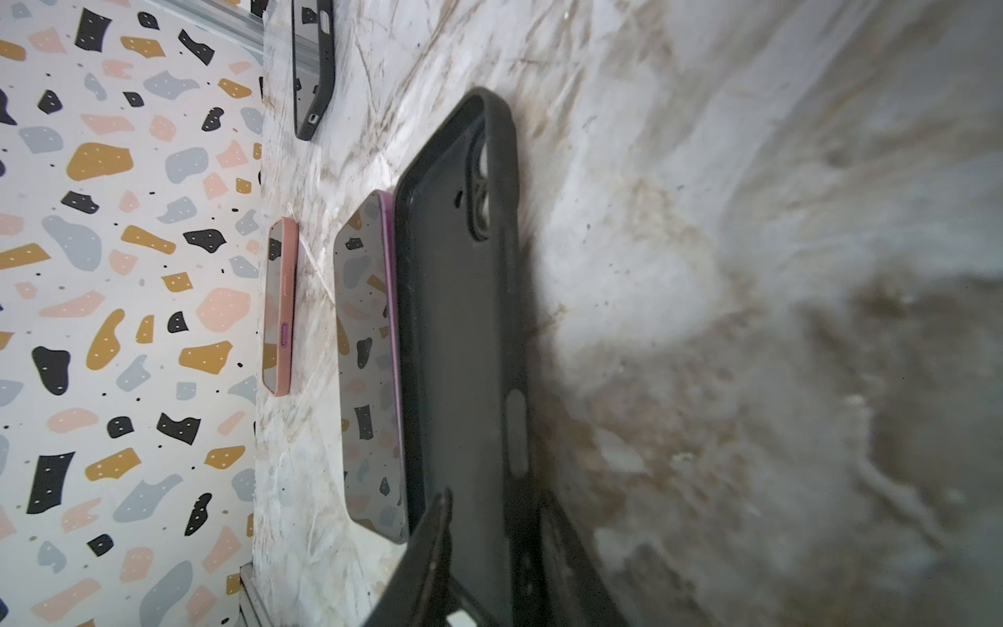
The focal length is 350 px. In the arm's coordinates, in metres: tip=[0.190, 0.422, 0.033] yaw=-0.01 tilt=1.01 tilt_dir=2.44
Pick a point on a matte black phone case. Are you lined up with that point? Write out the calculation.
Matte black phone case: at (461, 353)
Spot straight below the gripper: (506, 504)
Offset right in the picture ≈ -0.023 m
Offset up in the picture ≈ 0.039 m
Picture right, in the arm's axes = (cos(yaw), sin(yaw)) = (cos(-0.01), sin(-0.01)) = (1.000, -0.010)
Picture up, in the arm's axes = (-sin(yaw), cos(yaw)) = (0.010, 1.000)
Move = offset right × picture right + offset up × picture up = -0.023 × (1.000, -0.010) + 0.039 × (0.010, 1.000) = (-0.023, 0.039) m
New position = tip + move = (0.190, 0.422) + (-0.023, 0.039) = (0.167, 0.461) m
Distance to move = √((-0.023)² + 0.039²) = 0.045 m
Lined up (within 0.02 m)? 0.045 ≥ 0.02, so no
